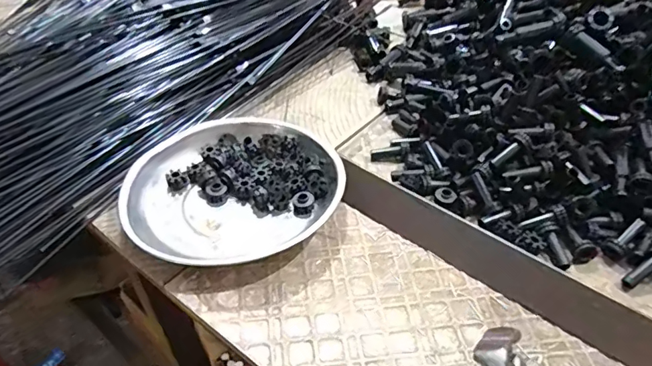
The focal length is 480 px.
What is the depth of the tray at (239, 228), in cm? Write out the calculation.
Opposite edges: (119, 191), (344, 191)
Actual size ≈ 19.8 cm
Apparent size = 344 − 119 = 225 px
Depth = focal length × actual size / apparent size = 480 × 19.8 / 225 = 42.2 cm
